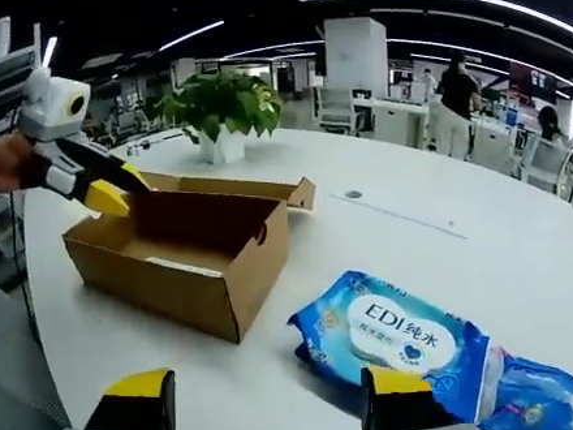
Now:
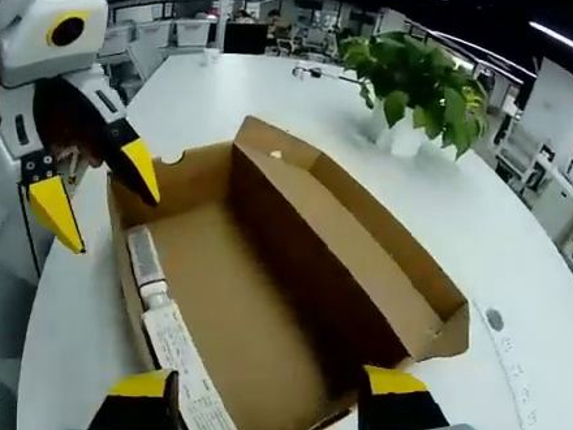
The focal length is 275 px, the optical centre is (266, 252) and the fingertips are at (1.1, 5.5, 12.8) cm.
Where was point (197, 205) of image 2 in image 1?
[126, 242]
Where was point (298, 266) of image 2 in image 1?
[208, 224]
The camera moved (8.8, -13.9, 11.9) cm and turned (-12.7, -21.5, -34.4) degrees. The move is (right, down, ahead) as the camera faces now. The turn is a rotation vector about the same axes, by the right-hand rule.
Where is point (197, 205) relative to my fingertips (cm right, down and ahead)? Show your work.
Match in image 1: (126, 242)
Lens distortion: too large to triangulate
Depth ≈ 34.4 cm
Right of the camera ≈ -9.0 cm
Down from the camera ≈ -6.1 cm
Offset = (right, down, depth) − fingertips = (-9.0, -6.1, 34.4) − (1.1, 5.5, 12.8) = (-10.1, -11.6, 21.6) cm
Between the fingers? no
